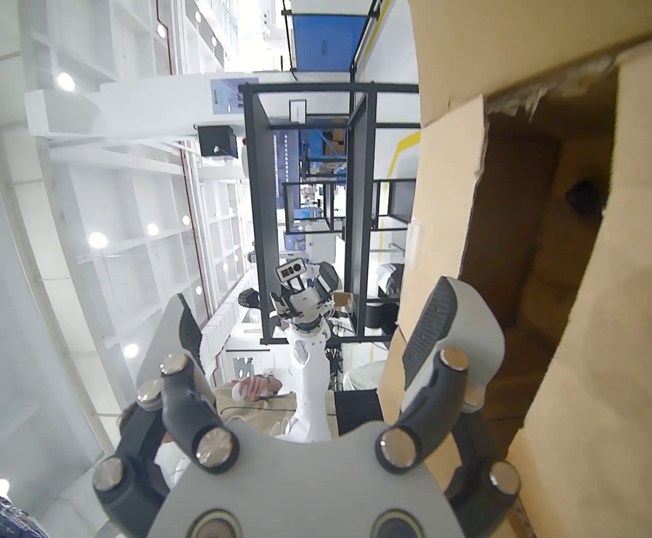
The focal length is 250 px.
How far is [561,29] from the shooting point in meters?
0.090

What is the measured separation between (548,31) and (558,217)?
0.228 meters

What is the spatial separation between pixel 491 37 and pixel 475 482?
0.212 m

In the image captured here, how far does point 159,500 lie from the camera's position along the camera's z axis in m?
0.061

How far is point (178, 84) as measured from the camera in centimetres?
304.0

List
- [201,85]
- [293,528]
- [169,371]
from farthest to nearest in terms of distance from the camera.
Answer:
[201,85] > [169,371] > [293,528]

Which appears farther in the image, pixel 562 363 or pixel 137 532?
pixel 562 363

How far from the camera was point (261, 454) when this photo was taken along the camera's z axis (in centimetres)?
6.1

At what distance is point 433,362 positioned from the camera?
0.075 meters

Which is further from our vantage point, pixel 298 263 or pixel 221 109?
pixel 221 109

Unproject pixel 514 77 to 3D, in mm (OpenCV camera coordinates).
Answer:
(106, -104, 122)

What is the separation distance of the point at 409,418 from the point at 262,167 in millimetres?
808

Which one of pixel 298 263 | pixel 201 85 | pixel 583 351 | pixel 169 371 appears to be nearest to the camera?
pixel 169 371

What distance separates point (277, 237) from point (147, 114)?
11.983 ft

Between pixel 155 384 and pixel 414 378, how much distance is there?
85mm

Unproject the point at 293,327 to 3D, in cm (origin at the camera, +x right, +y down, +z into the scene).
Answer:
(-5.6, 12.8, 52.8)

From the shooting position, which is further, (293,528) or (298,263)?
(298,263)

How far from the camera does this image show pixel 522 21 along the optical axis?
0.106 meters

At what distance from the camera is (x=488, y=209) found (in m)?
0.275

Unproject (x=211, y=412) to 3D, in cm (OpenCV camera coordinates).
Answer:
(-3.0, 4.1, 6.9)

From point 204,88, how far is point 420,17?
154.47 inches

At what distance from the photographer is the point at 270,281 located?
82.1 cm

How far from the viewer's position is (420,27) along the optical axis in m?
0.190
